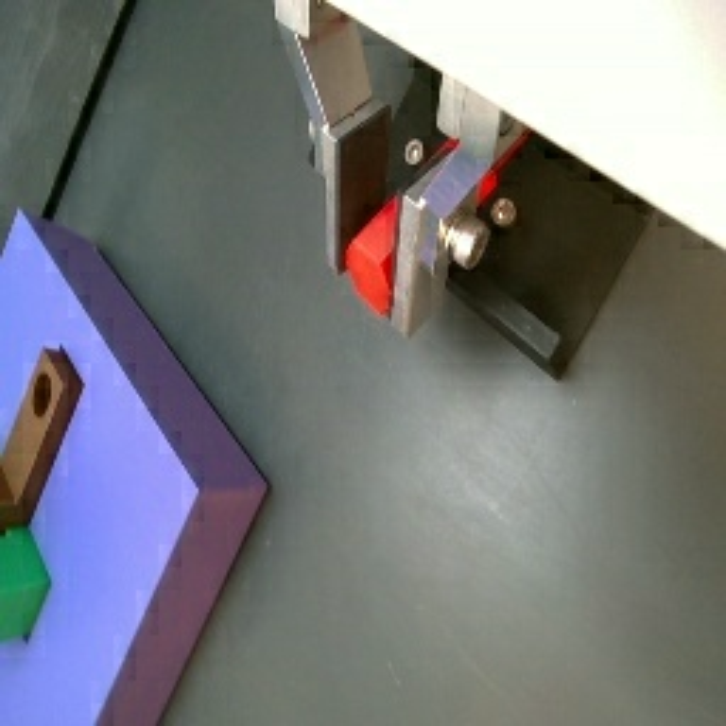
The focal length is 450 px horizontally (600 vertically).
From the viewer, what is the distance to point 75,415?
9.73 inches

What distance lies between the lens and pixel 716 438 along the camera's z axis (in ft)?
0.52

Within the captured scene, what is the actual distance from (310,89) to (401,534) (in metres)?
0.15

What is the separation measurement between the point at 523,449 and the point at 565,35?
0.15 metres

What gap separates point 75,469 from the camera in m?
0.24

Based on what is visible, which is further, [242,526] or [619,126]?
[242,526]

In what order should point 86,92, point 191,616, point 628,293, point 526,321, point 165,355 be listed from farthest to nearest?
point 86,92, point 165,355, point 191,616, point 628,293, point 526,321

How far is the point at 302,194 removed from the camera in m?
0.26

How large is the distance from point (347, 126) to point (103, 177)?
301 mm

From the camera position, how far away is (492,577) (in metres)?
0.19

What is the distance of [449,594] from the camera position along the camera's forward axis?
19.5cm

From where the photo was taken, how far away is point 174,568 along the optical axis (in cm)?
20.8

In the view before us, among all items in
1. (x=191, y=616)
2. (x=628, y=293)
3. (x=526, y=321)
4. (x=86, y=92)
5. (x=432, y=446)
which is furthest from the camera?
(x=86, y=92)

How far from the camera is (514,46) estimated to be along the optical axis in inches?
2.62

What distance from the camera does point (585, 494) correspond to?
0.17 meters

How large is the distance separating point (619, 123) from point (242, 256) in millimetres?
239

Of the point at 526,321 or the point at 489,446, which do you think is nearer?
the point at 526,321

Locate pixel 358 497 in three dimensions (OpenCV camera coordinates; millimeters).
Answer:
(2, 49, 220)

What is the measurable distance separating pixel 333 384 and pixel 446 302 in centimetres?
6.7

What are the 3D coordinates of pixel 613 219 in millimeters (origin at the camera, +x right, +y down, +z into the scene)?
(103, -43, 174)

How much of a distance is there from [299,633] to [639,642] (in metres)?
0.15

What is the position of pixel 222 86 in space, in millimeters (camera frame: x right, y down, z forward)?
(-90, -143, 300)

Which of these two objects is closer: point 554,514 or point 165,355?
point 554,514
